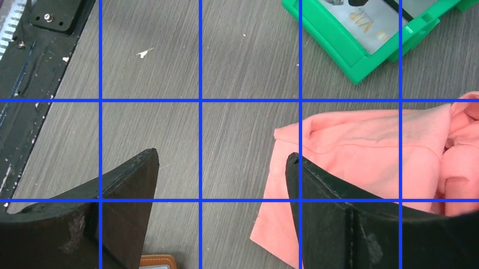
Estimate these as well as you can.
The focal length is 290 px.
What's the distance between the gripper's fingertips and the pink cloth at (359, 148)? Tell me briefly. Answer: That's about 6.1 inches.
